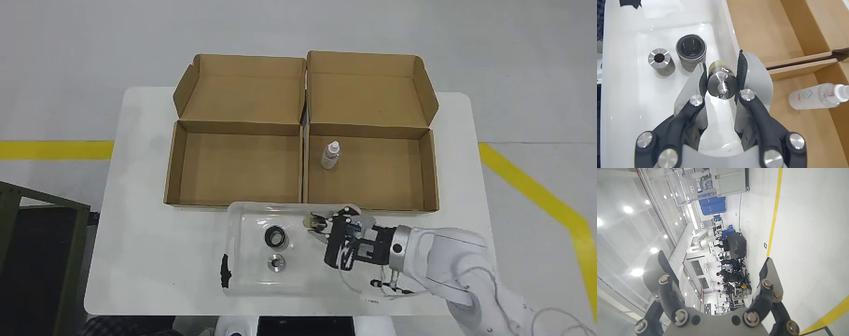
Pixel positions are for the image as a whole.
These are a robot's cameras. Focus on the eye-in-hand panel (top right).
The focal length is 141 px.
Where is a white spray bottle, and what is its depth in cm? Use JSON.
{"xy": [823, 96], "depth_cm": 21.4}
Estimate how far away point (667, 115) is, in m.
0.26
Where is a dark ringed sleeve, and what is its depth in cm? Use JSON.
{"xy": [690, 51], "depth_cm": 26.9}
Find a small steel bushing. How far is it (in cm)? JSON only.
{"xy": [661, 61], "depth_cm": 25.7}
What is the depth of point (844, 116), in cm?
27.5
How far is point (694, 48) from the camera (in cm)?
26.6
